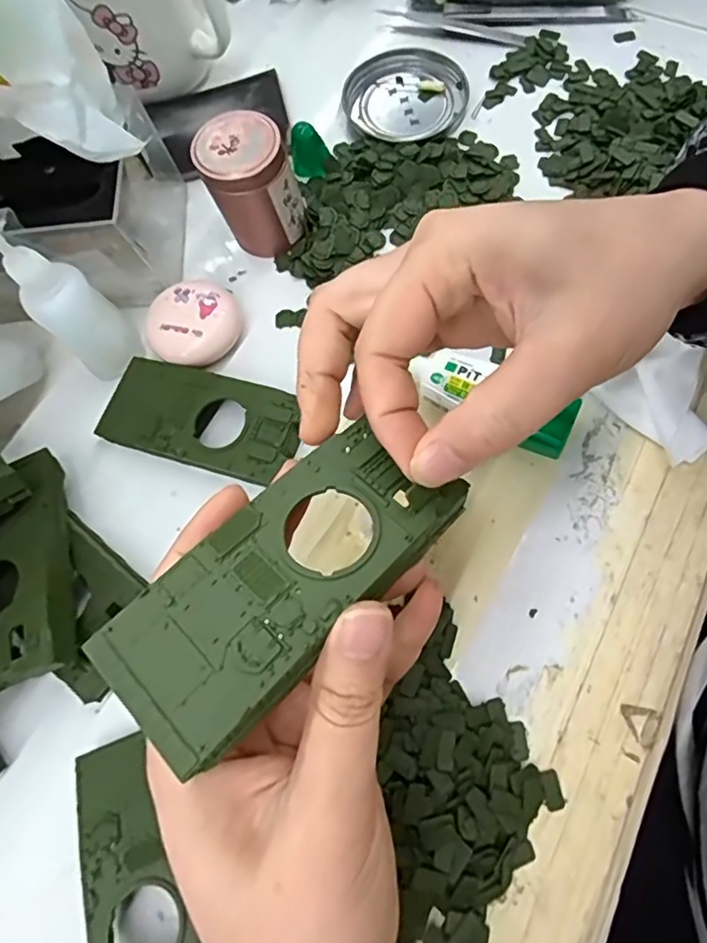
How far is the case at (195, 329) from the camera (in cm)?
31.2
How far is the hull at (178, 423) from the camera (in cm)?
29.3
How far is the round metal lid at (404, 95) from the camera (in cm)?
37.9
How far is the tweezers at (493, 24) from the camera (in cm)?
39.7
